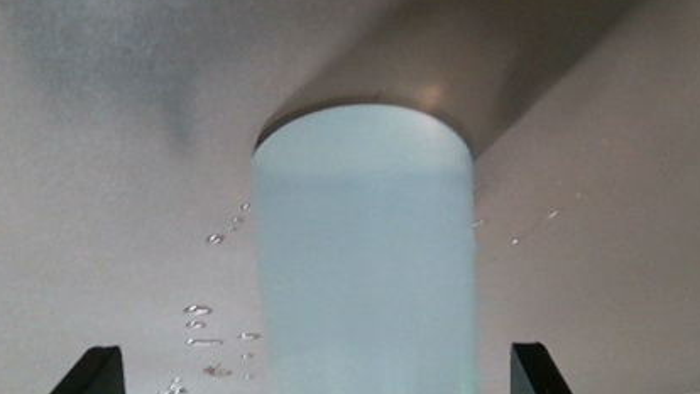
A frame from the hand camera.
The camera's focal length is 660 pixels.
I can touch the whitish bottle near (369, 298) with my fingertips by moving 1.3 centimetres to the right, 1.3 centimetres up and 0.2 centimetres forward.
